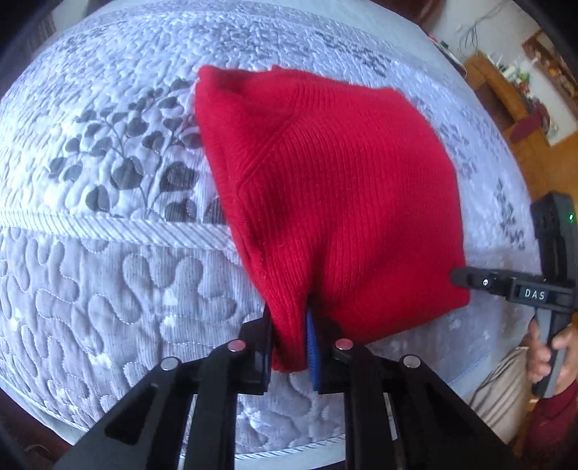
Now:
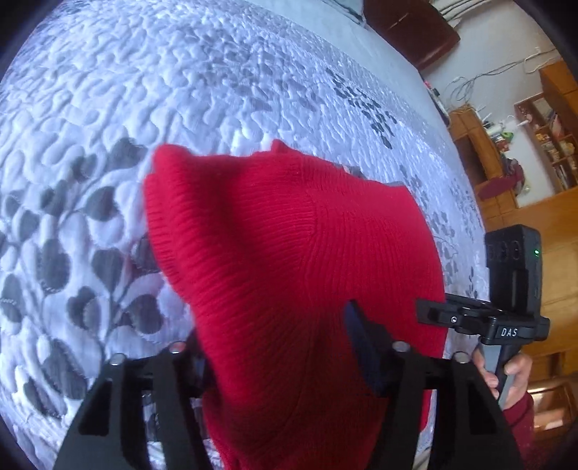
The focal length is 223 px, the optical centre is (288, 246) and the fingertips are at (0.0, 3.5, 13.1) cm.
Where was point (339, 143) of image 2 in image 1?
[331, 72]
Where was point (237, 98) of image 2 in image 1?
[246, 55]
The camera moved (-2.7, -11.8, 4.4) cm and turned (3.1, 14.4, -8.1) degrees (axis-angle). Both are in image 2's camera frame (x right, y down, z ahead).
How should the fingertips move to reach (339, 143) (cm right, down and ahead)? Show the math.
Match in image 1: (331, 72)
Lens distortion: too large to triangulate
Depth ≈ 23.3 cm
Right of the camera ≈ 6.0 cm
Down from the camera ≈ -11.8 cm
From the fingertips = (right, down, depth) - fingertips = (6.0, -11.8, 23.3) - (0.0, 3.5, 13.1) = (6.0, -15.3, 10.2) cm
Between the fingers? no
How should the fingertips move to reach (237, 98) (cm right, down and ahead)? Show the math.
Match in image 1: (246, 55)
Lens distortion: too large to triangulate
Depth ≈ 16.2 cm
Right of the camera ≈ -4.5 cm
Down from the camera ≈ -13.0 cm
From the fingertips = (right, down, depth) - fingertips = (-4.5, -13.0, 16.2) - (0.0, 3.5, 13.1) = (-4.5, -16.5, 3.1) cm
Between the fingers? no
